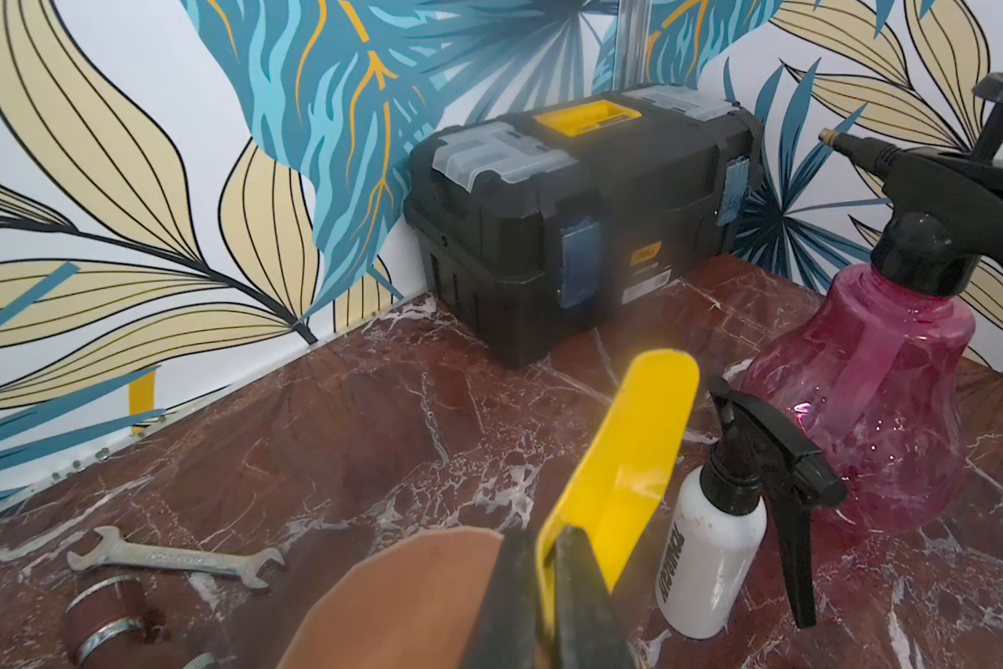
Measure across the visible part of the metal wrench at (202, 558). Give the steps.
Actual span ≈ 12.6 cm
Edges: (92, 548), (265, 565)
Span in the image = √((265 − 92)² + (565 − 548)²) = 174 px
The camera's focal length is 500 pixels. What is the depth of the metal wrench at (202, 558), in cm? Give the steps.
Depth = focal length × actual span / span in the image = 500 × 12.6 / 174 = 36.2 cm
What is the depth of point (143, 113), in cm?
38.1
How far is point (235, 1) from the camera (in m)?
0.397
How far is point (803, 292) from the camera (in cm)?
62.5
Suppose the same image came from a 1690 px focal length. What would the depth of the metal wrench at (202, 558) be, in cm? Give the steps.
Depth = focal length × actual span / span in the image = 1690 × 12.6 / 174 = 122.4 cm
